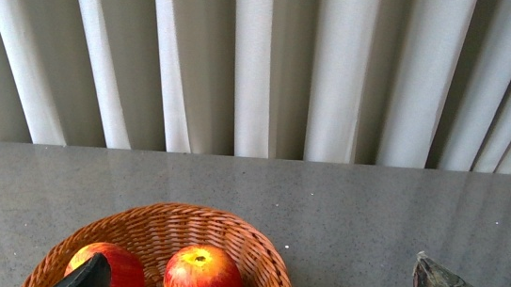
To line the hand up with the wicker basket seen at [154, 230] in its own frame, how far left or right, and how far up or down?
8.7 centimetres left, then 18.5 centimetres down
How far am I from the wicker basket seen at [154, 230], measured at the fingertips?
33.7 centimetres
